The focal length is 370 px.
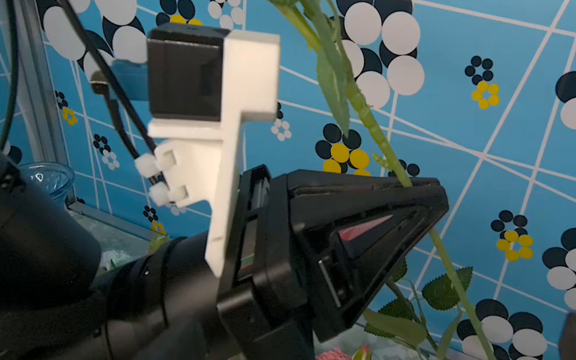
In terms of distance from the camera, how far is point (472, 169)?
504mm

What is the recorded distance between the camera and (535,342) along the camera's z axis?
23.34 inches

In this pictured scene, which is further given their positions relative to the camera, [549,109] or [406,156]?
[406,156]

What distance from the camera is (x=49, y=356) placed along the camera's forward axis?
0.619 ft

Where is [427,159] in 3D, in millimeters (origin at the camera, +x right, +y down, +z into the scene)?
(215, -29, 529)

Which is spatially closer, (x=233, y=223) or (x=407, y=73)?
(x=233, y=223)

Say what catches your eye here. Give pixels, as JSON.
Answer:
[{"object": "stem", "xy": [468, 299]}]

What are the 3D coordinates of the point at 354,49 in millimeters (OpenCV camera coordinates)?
(96, -177, 504)

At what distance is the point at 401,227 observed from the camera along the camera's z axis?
186 millimetres

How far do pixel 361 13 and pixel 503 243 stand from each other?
0.397m

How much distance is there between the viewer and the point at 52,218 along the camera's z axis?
0.166 metres

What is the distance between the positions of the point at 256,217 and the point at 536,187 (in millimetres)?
471

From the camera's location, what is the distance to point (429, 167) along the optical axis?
53.6cm

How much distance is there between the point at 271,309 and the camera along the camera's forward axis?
5.77 inches

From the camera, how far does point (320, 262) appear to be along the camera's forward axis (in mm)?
169

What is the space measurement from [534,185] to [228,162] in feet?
1.613

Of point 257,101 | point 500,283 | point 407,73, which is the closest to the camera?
point 257,101

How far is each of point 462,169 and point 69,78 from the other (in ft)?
2.452
